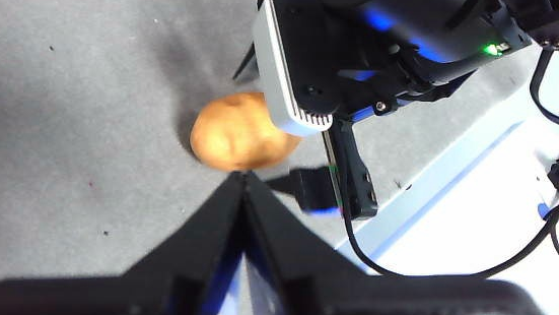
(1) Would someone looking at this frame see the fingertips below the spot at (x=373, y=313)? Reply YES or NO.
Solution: NO
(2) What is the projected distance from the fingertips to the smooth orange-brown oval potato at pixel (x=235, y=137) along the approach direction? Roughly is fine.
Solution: 20 centimeters
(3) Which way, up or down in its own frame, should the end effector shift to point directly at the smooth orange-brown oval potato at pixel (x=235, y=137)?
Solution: down
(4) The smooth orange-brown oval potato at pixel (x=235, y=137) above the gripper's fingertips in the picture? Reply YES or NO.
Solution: YES
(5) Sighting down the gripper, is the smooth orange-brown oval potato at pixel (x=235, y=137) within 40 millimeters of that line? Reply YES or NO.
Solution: NO
